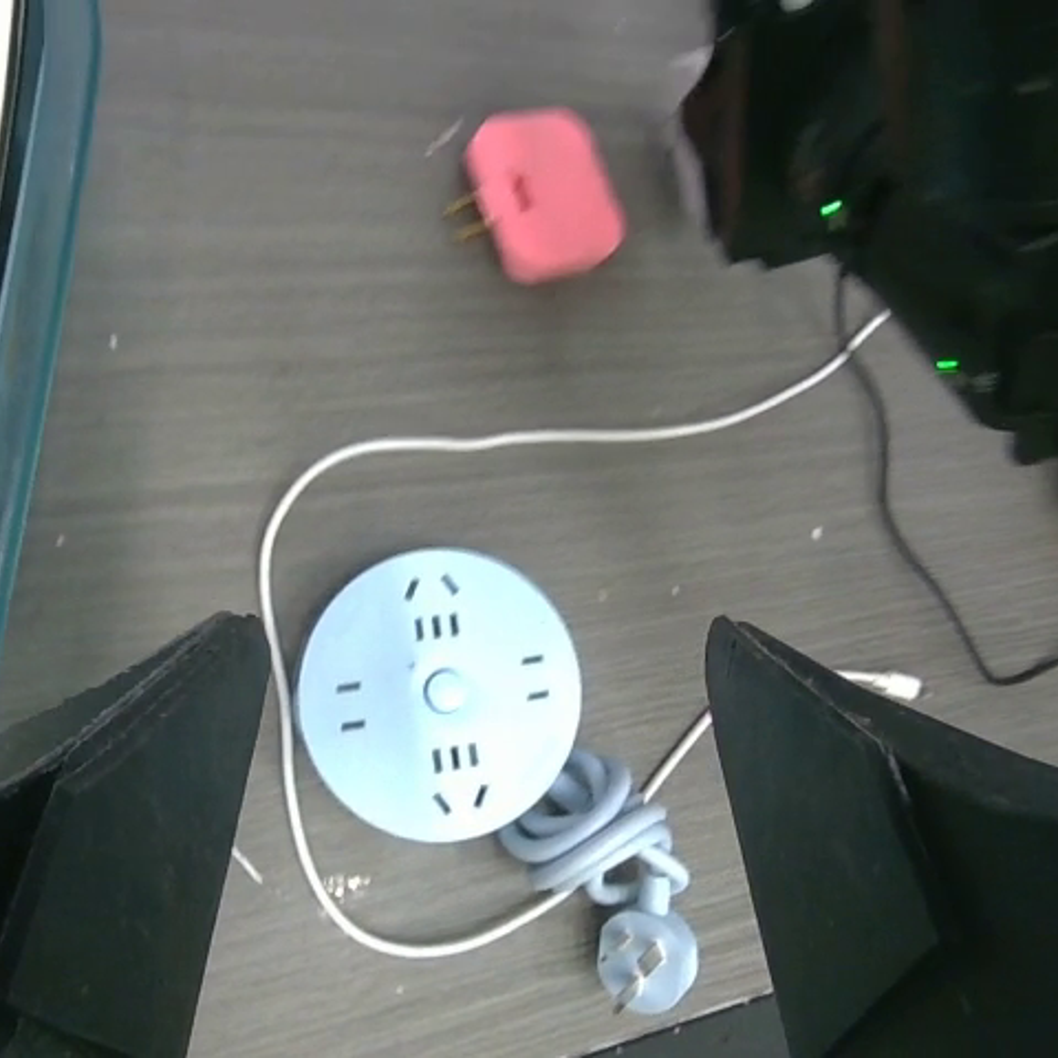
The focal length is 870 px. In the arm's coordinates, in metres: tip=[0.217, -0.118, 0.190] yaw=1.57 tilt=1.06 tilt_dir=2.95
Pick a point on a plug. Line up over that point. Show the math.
Plug: at (646, 964)
Where the gripper would land: (344, 653)
Offset right in the image ≈ 0.111 m
Offset up in the image ≈ -0.111 m
Image right, in the arm's axes = (cos(yaw), sin(yaw)) = (cos(1.57), sin(1.57)) = (0.001, 1.000)
Image up, in the arm's axes = (-sin(yaw), cos(yaw)) = (-1.000, 0.001)
Move = offset right × image right + offset up × image up = 0.111 × (0.001, 1.000) + (-0.111) × (-1.000, 0.001) = (0.111, 0.111) m
Goal = tip + move = (0.217, -0.118) + (0.111, 0.111) = (0.328, -0.007) m
Distance to move = √(0.111² + 0.111²) = 0.157 m
Lined up to begin with (within 0.02 m)? 0.157 ≥ 0.02, so no
